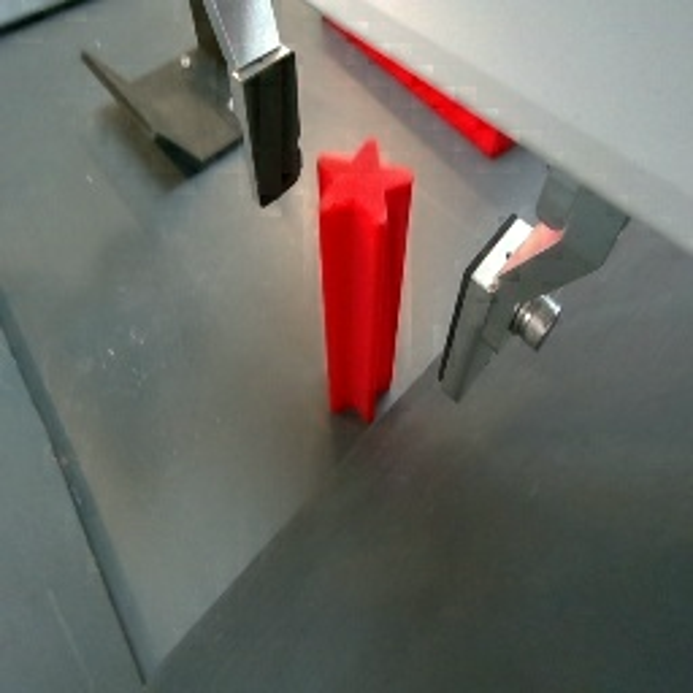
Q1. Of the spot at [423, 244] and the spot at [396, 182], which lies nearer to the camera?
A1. spot at [396, 182]

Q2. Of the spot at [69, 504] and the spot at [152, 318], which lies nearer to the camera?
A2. spot at [69, 504]

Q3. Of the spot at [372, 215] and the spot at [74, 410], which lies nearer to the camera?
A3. spot at [372, 215]

